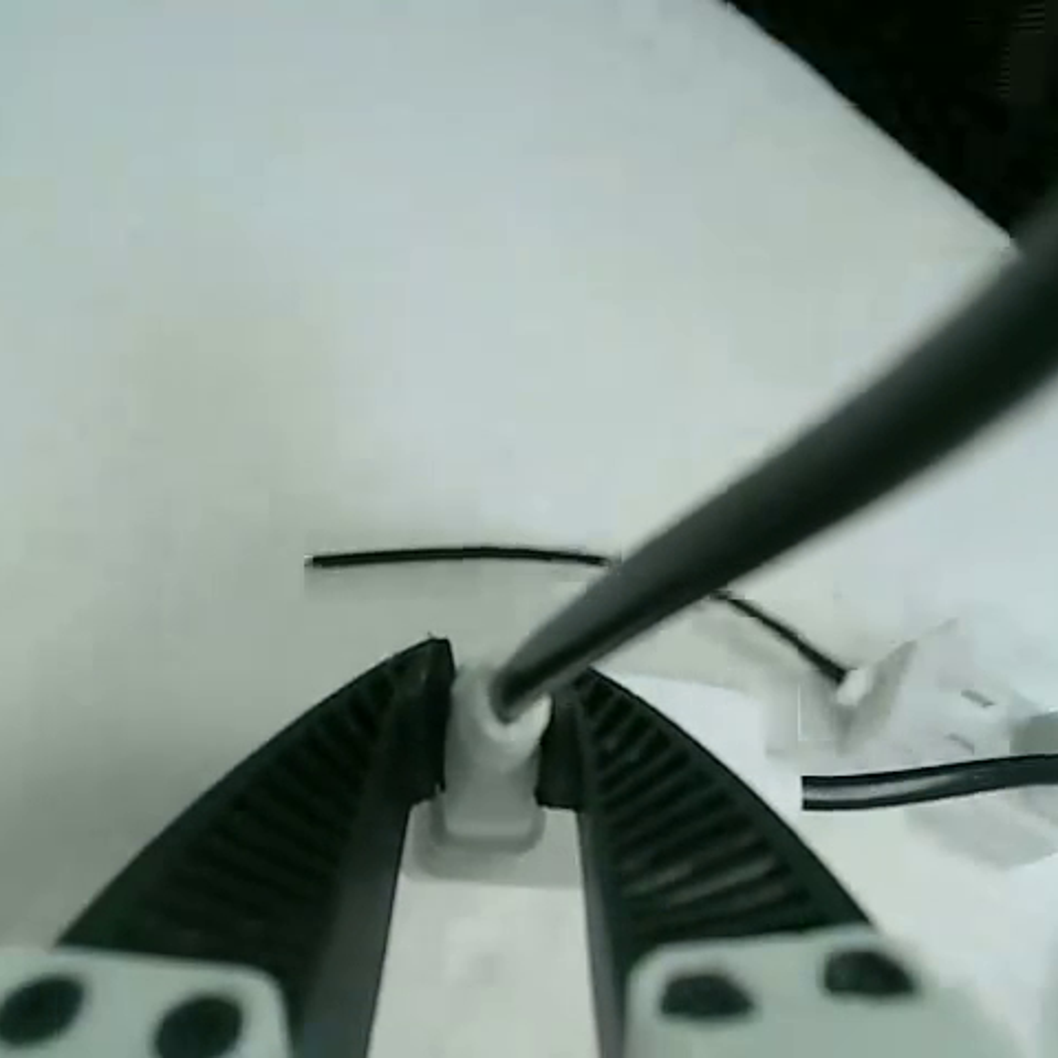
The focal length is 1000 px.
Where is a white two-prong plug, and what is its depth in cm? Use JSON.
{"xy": [483, 772], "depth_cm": 12.5}
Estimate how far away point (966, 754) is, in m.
0.223
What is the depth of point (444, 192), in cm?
30.0
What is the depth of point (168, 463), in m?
0.238
